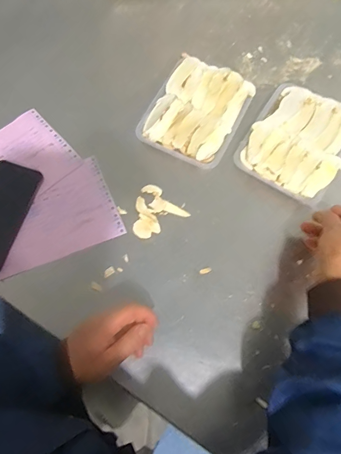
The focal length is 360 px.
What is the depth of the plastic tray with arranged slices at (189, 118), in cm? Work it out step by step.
Opposite edges: (227, 67), (179, 159)
Actual size ~ 16.3 cm
Size in the image = sqrt((227 - 179)**2 + (159 - 67)**2) = 104 px
Distance from the camera = focal length * actual size / size in the image = 360 * 16.3 / 104 = 56.4 cm
